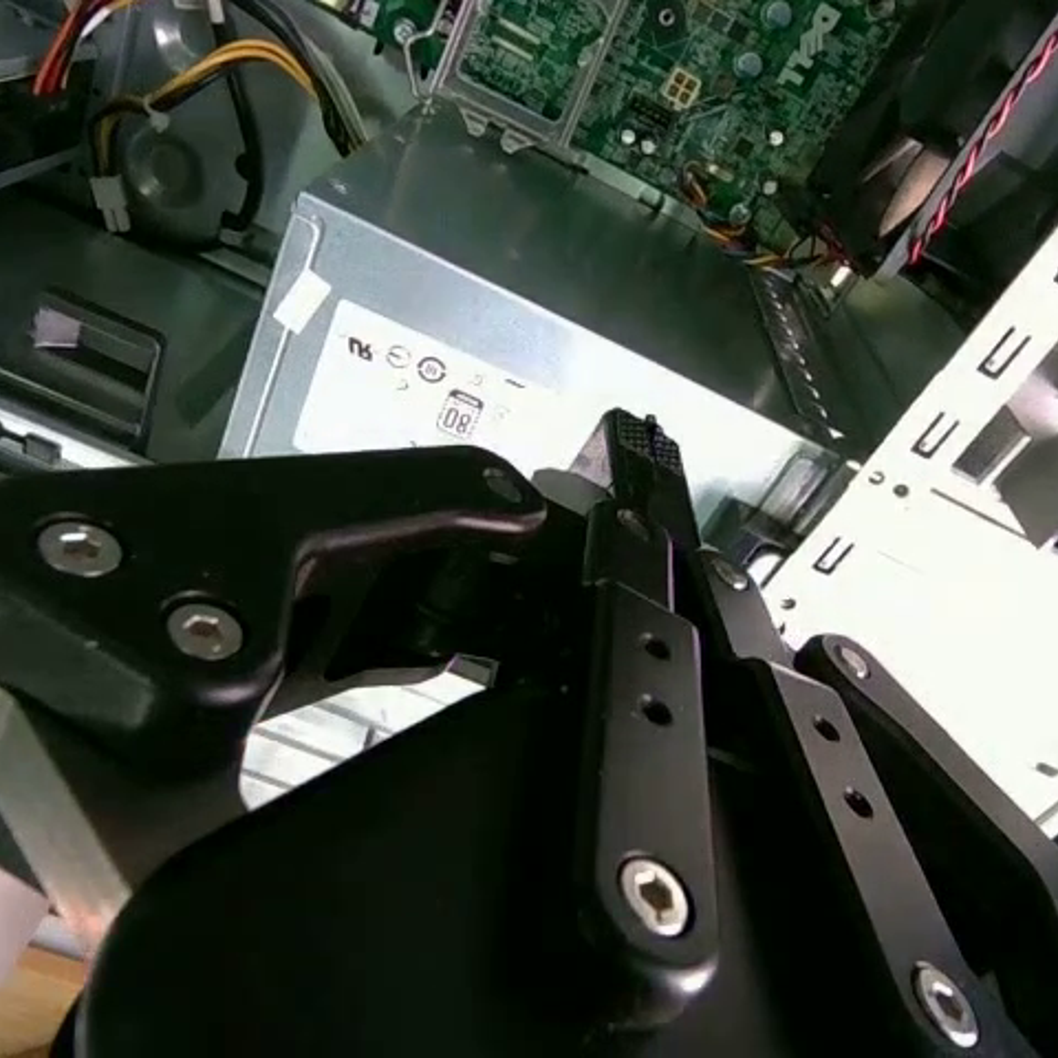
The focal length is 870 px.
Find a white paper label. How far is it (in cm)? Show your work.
Position in the image: (389, 386)
Opposite edges: (315, 372), (543, 448)
Apparent size = sqrt((543 - 315)^2 + (448 - 372)^2) = 240 px
True size ≈ 5.8 cm
Distance from the camera = focal length * true size / apparent size = 870 * 5.8 / 240 = 21.0 cm
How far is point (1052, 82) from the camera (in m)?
0.163
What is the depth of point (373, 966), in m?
0.059
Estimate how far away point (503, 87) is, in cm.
29.4
